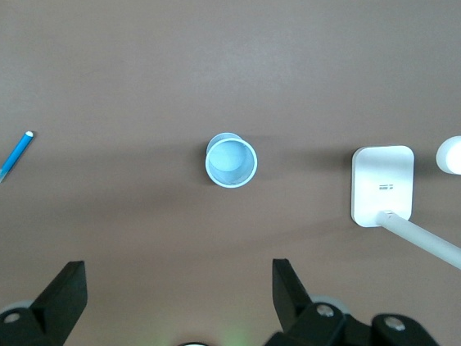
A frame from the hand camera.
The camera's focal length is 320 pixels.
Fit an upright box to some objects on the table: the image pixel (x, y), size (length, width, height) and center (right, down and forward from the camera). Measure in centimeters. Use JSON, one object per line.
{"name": "light blue cup", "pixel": [231, 162], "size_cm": [9.7, 9.3, 10.0], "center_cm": [-0.1, -2.9, 60.2]}

